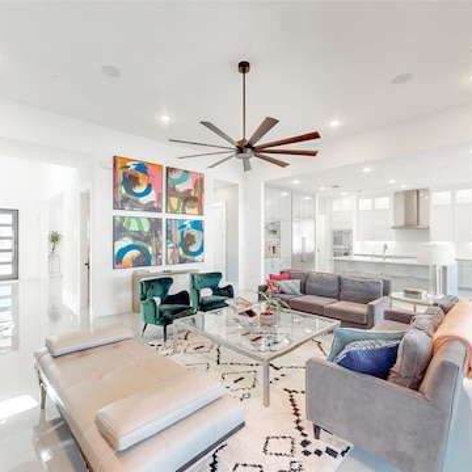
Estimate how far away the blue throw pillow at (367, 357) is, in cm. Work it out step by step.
Opposite edges: (334, 360), (396, 360)
Physical size ≈ 38.7 cm
Size in the image = 396 - 334 = 62 px
Focal length ≈ 290 px
Distance = focal length * physical size / size in the image = 290 * 38.7 / 62 = 181.0 cm
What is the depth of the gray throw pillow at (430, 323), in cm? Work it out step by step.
Opposite edges: (439, 306), (425, 333)
Physical size ≈ 25.3 cm
Size in the image = sqrt((439 - 425)^2 + (333 - 306)^2) = 30 px
Distance = focal length * physical size / size in the image = 290 * 25.3 / 30 = 244.6 cm
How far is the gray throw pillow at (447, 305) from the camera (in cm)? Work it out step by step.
Opposite edges: (443, 311), (458, 296)
Physical size ≈ 21.1 cm
Size in the image = sqrt((458 - 443)^2 + (311 - 296)^2) = 21 px
Distance = focal length * physical size / size in the image = 290 * 21.1 / 21 = 291.4 cm
